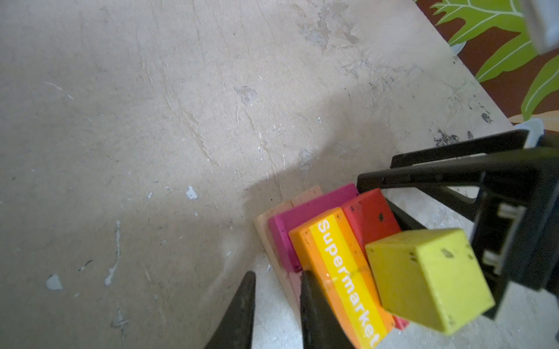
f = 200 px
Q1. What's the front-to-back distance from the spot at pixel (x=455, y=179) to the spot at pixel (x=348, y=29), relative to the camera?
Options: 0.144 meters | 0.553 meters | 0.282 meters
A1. 0.144 meters

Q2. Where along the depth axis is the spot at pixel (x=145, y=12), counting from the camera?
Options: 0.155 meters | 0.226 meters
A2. 0.155 meters

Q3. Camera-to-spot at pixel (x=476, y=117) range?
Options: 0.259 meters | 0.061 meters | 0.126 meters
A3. 0.259 meters

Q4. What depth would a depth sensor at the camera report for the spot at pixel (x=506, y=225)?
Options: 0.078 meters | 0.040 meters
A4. 0.078 meters

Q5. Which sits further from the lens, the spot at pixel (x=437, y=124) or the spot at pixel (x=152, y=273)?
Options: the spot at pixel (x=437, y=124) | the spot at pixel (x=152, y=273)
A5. the spot at pixel (x=437, y=124)

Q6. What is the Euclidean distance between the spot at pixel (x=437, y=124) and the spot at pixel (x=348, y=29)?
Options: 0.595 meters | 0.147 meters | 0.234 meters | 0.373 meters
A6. 0.147 meters

